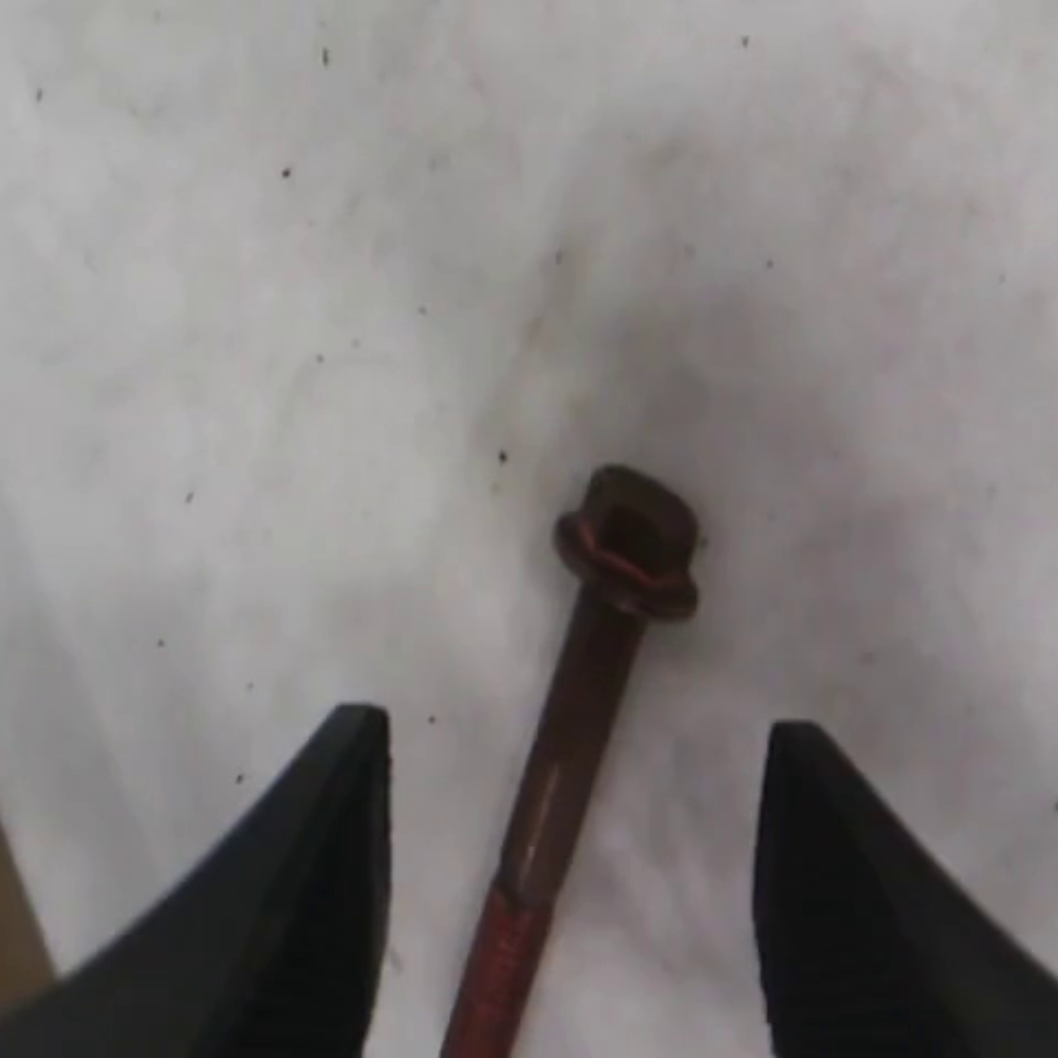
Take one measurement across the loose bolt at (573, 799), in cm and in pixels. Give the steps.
Real size ≈ 7.6 cm
Edges: (534, 980), (645, 476)
Size in pixels = sqrt((645 - 534)^2 + (980 - 476)^2) = 516 px
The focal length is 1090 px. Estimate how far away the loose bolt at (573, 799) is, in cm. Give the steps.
Depth = focal length * real size / size in pixels = 1090 * 7.6 / 516 = 16.1 cm
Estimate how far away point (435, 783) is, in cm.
16.6
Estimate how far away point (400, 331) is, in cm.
16.6
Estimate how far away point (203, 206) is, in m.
0.17
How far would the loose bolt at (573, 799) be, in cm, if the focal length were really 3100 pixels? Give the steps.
Depth = focal length * real size / size in pixels = 3100 * 7.6 / 516 = 45.7 cm
